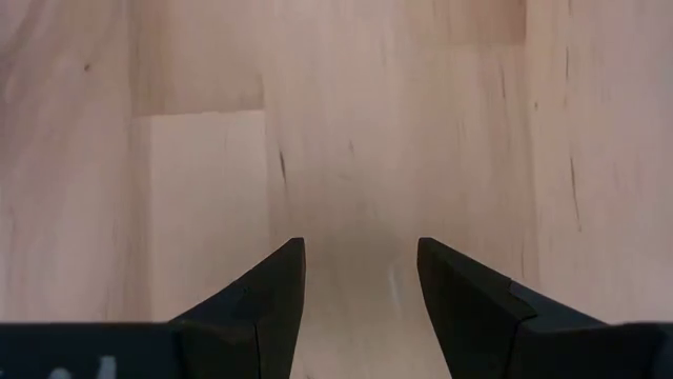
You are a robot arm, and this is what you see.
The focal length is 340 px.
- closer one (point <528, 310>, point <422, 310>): point <528, 310>
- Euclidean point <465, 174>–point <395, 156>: 25 millimeters
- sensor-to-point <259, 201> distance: 115 millimeters
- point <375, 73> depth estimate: 117 millimeters
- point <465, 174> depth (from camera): 117 millimeters
